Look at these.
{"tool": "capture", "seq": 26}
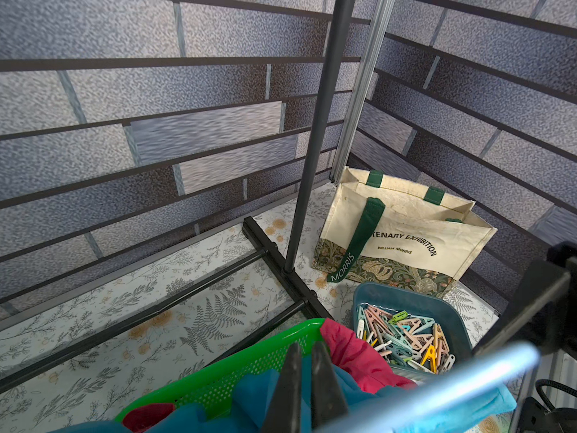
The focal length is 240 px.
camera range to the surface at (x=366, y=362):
385 millimeters.
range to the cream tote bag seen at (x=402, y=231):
496 millimeters.
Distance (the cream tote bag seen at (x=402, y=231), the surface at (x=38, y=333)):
705 millimeters.
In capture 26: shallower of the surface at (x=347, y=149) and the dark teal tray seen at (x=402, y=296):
The dark teal tray seen at (x=402, y=296).
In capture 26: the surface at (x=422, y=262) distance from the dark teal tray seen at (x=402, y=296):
88 millimeters.
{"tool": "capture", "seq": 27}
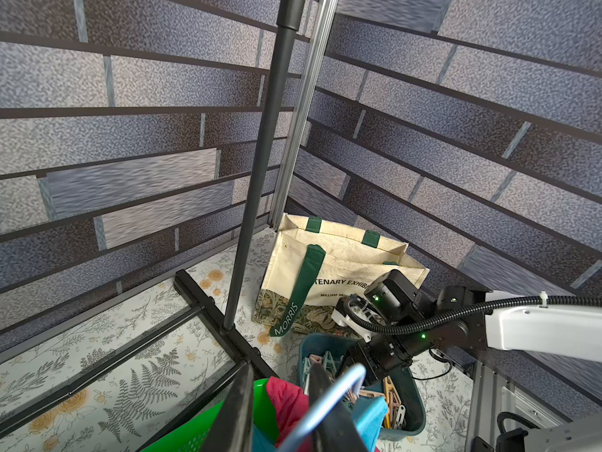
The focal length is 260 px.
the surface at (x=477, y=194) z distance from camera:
643 millimeters.
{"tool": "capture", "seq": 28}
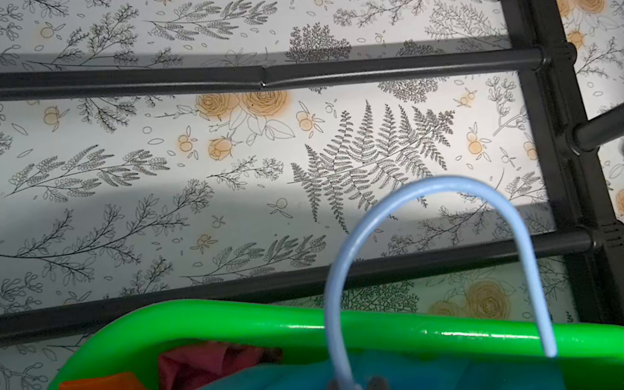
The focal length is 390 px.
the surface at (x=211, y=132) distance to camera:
325 millimeters.
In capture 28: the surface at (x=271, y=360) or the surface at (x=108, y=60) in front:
The surface at (x=271, y=360).
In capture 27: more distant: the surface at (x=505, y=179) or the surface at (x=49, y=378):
The surface at (x=505, y=179).
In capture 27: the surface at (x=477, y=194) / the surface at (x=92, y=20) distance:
783 millimeters.
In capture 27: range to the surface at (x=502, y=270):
661 millimeters.
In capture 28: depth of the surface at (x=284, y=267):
310 millimeters.
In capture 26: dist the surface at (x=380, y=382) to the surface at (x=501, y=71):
636 millimeters.
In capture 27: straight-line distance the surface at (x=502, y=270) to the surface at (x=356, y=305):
402 millimeters.
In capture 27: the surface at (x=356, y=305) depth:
499 millimeters.
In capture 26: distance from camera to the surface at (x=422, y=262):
548 millimeters.
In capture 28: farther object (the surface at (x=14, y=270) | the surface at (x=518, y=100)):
The surface at (x=518, y=100).
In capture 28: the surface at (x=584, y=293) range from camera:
309 millimeters.
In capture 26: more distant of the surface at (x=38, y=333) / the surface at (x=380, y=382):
The surface at (x=38, y=333).
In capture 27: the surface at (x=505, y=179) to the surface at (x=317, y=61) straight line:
534 millimeters.
